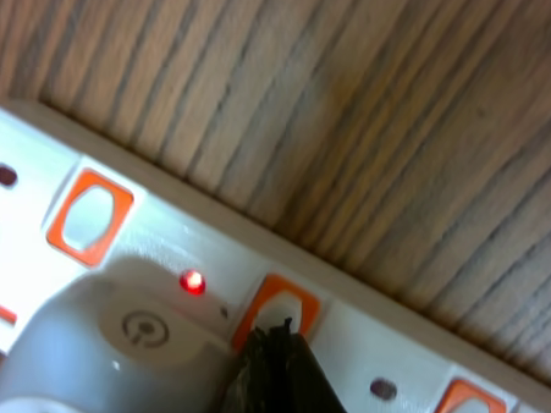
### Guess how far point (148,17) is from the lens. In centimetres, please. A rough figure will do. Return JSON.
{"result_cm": 11}

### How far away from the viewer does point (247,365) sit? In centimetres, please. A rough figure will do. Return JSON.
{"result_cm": 7}

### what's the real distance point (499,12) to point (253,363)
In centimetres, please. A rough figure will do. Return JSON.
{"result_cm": 10}

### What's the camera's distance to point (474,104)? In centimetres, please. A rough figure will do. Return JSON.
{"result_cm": 10}

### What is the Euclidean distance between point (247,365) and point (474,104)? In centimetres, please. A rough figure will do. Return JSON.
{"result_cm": 8}

